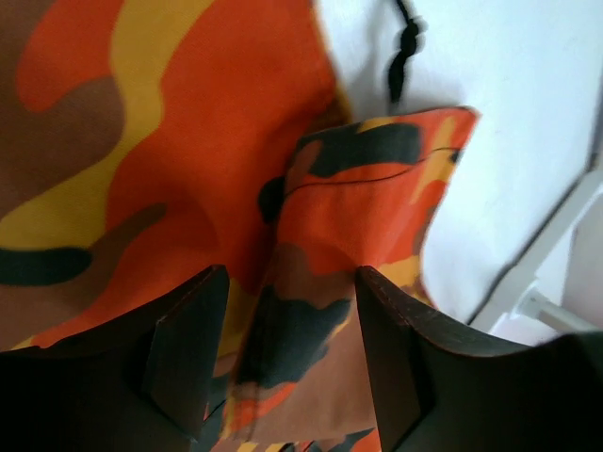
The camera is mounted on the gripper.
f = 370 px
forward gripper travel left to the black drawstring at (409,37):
0.093 m.
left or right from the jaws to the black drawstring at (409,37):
Right.
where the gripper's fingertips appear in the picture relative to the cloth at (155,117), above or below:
Below.
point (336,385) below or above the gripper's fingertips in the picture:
Below.
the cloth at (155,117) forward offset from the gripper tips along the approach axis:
0.021 m.
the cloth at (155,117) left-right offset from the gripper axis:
Left by 0.041 m.
